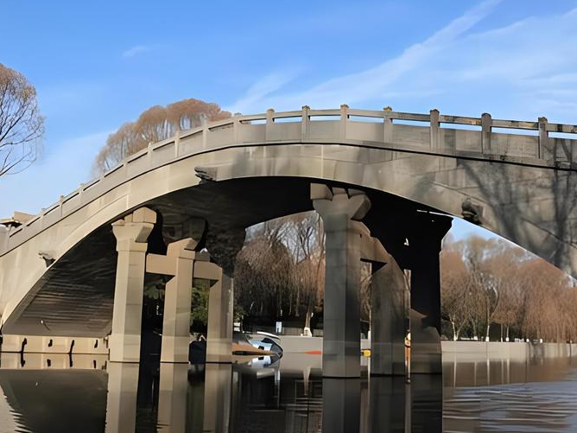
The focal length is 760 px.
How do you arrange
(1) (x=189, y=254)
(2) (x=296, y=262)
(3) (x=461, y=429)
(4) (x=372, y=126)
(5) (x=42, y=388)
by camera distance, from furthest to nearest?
(2) (x=296, y=262)
(1) (x=189, y=254)
(4) (x=372, y=126)
(5) (x=42, y=388)
(3) (x=461, y=429)

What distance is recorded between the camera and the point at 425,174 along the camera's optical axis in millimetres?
21734

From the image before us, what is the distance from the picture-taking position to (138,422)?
1238cm

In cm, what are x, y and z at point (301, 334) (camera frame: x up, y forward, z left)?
(-843, 5553, -91)

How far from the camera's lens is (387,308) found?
2706 cm

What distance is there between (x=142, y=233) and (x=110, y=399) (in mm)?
15769

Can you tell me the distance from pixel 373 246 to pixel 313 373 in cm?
654

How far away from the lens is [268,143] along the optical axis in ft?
84.2

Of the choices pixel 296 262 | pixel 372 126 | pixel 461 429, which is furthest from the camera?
pixel 296 262

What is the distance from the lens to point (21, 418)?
12.5 metres

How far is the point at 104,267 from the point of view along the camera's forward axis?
121 feet

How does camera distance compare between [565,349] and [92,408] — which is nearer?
[92,408]

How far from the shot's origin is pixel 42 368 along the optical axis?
28.5 metres

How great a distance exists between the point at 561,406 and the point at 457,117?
8.22 meters

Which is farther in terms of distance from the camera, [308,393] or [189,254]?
[189,254]

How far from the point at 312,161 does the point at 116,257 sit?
50.9ft

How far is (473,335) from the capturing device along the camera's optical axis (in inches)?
2561

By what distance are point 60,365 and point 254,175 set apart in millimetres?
12393

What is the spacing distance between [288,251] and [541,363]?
18494mm

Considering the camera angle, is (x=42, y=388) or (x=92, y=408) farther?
(x=42, y=388)

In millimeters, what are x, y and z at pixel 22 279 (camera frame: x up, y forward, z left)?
(-2932, 35953, 12419)

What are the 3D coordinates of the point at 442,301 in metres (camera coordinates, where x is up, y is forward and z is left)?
(-6.88, 62.76, -12.60)

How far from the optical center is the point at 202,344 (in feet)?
146
